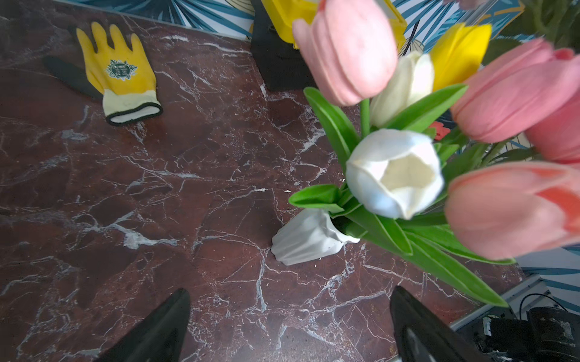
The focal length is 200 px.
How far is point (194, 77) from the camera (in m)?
0.43
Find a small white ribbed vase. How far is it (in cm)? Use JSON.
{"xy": [307, 238], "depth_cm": 22.4}
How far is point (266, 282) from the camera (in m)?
0.32
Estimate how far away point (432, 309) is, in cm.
40.8
